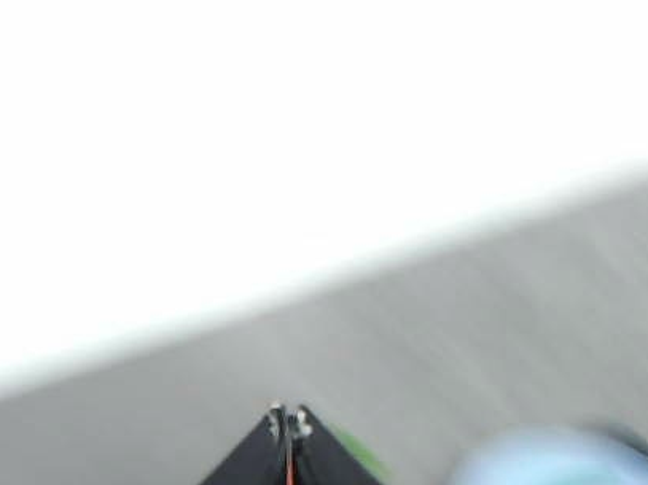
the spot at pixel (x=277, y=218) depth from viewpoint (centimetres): 83.2
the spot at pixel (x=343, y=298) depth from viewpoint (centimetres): 83.0
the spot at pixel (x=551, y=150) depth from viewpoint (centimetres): 103.3
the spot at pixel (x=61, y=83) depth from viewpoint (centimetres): 63.2
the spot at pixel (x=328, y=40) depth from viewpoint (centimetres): 76.5
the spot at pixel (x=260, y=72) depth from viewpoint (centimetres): 73.7
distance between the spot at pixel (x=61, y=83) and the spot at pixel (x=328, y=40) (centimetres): 27.8
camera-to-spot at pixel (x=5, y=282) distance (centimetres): 68.0
